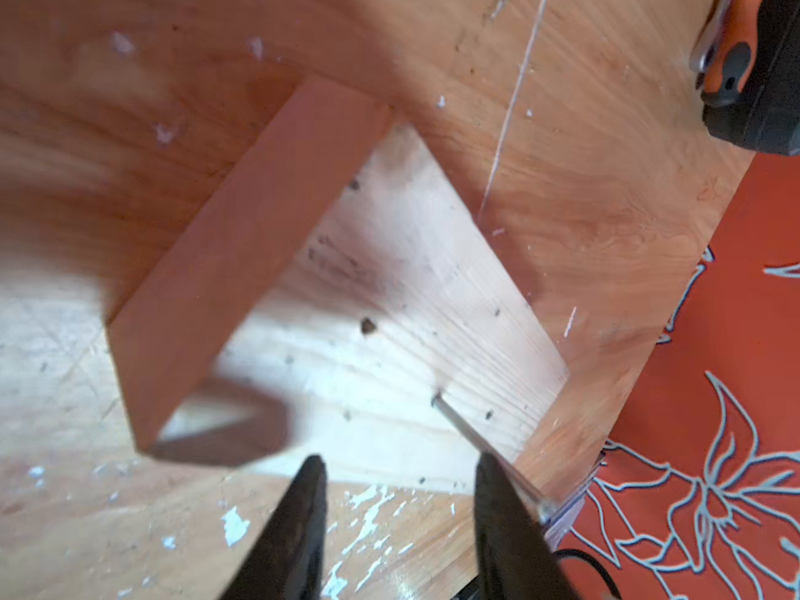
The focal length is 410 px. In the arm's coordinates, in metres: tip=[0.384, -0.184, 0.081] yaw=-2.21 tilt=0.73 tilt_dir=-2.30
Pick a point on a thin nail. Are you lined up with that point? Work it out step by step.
Thin nail: at (468, 430)
Where the gripper would land if lowered straight down: (345, 411)
Error right in the image ≈ 0.050 m
Error up in the image ≈ -0.045 m
Image right, in the arm's axes = (cos(yaw), sin(yaw)) = (cos(-2.21), sin(-2.21)) = (-0.597, -0.803)
Image up, in the arm's axes = (-sin(yaw), cos(yaw)) = (0.803, -0.597)
Move = error right × image right + error up × image up = 0.050 × (-0.597, -0.803) + (-0.045) × (0.803, -0.597) = (-0.066, -0.013) m
New position = tip + move = (0.384, -0.184) + (-0.066, -0.013) = (0.318, -0.197) m
Length of the move = √((-0.066)² + (-0.013)²) = 0.067 m
Lined up (within 0.02 m)? 0.067 ≥ 0.02, so no
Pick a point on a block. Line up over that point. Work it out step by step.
Block: at (397, 282)
Where the gripper would land if lowered straight down: (345, 411)
Error right in the image ≈ 0.018 m
Error up in the image ≈ 0.032 m
Image right, in the arm's axes = (cos(yaw), sin(yaw)) = (cos(-2.21), sin(-2.21)) = (-0.597, -0.803)
Image up, in the arm's axes = (-sin(yaw), cos(yaw)) = (0.803, -0.597)
Move = error right × image right + error up × image up = 0.018 × (-0.597, -0.803) + 0.032 × (0.803, -0.597) = (0.015, -0.034) m
New position = tip + move = (0.384, -0.184) + (0.015, -0.034) = (0.399, -0.218) m
Length of the move = √(0.015² + (-0.034)²) = 0.037 m
Lined up before moving (within 0.02 m)? 0.037 ≥ 0.02, so no
